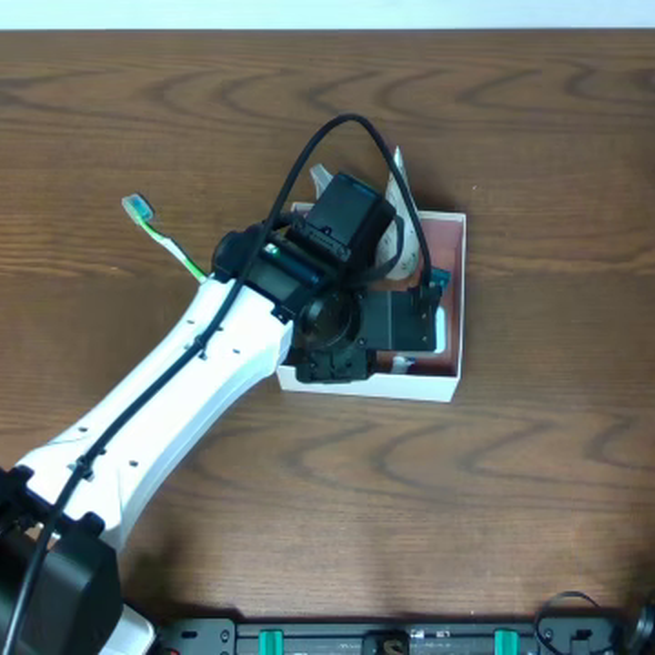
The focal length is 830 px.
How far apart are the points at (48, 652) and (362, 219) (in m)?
0.35
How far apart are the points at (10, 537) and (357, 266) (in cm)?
30.4
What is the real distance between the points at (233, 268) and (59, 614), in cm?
22.9
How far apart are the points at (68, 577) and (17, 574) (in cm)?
6.8
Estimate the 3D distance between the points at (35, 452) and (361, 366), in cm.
31.9
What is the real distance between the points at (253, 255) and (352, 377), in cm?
19.3
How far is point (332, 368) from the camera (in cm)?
70.9
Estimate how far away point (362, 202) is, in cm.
59.9
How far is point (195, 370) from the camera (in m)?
0.48
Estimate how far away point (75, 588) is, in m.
0.40
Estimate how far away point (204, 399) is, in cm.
48.3
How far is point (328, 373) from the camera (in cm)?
70.9
